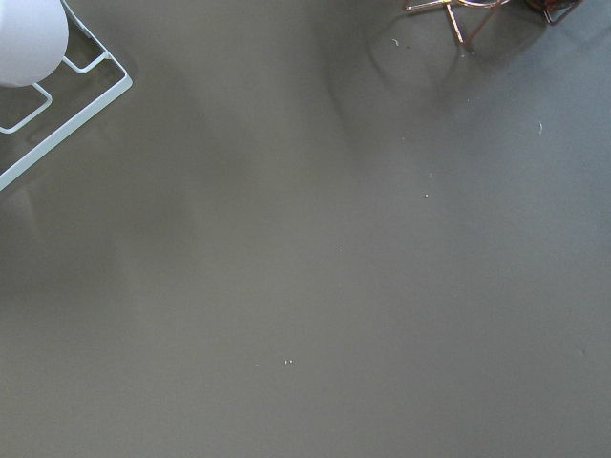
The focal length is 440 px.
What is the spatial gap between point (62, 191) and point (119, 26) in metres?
0.144

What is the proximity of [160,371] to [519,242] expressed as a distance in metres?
0.303

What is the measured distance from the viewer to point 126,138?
352 millimetres

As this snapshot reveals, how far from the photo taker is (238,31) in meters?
0.373

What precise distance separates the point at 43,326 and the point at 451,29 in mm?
411

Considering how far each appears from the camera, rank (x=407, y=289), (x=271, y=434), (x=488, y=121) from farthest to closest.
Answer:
(x=488, y=121) → (x=407, y=289) → (x=271, y=434)

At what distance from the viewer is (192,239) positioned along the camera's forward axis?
346 mm

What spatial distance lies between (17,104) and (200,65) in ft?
0.477

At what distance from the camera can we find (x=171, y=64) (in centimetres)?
36.4

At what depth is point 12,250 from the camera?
33.3cm

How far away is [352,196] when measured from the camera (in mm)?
362

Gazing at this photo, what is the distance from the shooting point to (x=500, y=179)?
0.375 meters

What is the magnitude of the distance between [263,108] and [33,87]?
18.1 cm

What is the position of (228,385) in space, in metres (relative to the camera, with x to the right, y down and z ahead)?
(-0.058, 0.116, 0.333)

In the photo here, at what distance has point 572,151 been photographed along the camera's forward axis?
384 mm

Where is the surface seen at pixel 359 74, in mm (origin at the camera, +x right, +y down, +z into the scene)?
(45, -133, 377)

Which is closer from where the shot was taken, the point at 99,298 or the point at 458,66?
the point at 99,298

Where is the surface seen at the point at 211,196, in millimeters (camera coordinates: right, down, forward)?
(-75, -28, 352)

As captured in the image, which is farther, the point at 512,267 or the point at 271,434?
the point at 512,267

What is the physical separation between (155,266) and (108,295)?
40 mm

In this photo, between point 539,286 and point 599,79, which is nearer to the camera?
point 539,286

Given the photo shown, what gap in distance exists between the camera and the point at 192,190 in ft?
1.152

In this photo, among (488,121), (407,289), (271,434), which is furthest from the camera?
(488,121)
